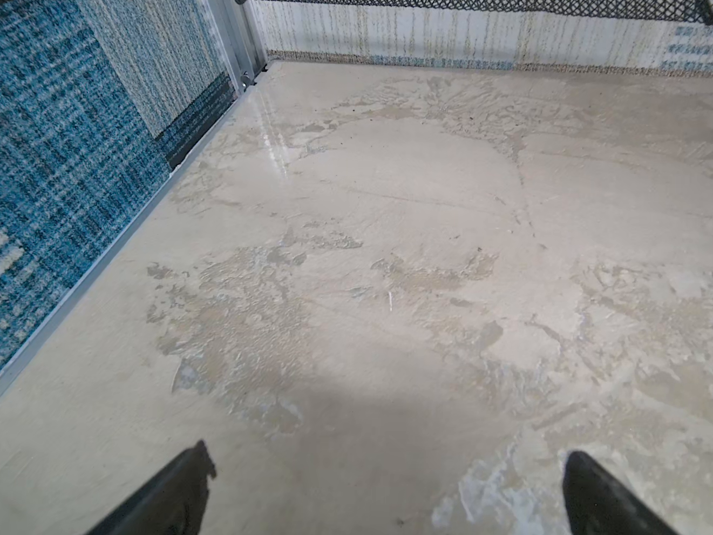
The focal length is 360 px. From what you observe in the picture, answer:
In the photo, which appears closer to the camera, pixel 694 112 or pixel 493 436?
pixel 493 436

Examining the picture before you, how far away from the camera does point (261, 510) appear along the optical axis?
151 millimetres

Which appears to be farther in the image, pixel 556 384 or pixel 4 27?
pixel 4 27

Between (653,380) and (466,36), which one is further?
(466,36)

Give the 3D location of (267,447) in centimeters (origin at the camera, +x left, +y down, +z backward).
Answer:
(3.8, 7.5, -16.5)

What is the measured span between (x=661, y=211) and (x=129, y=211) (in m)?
0.41

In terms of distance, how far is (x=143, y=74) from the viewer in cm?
35.5

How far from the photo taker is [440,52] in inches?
13.92

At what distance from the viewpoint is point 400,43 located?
0.36 meters

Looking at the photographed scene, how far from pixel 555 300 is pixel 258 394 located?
160 millimetres

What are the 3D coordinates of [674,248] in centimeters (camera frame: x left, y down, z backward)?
(-18.7, -1.1, -19.5)

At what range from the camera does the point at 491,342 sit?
0.18 meters

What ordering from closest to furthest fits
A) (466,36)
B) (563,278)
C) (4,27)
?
(563,278) → (4,27) → (466,36)

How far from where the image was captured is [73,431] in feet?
0.61

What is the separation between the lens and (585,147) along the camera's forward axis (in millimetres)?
259

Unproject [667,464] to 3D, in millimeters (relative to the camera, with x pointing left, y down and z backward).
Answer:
(-127, 75, -137)

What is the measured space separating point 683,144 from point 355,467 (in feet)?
1.01

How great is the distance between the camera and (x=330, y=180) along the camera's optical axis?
274 millimetres

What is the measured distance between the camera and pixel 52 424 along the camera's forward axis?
0.619 feet

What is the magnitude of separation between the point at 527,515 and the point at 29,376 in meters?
0.25

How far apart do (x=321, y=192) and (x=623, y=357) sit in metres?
0.21

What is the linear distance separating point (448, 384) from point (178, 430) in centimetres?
12.7

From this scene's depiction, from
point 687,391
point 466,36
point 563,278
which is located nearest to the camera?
point 687,391
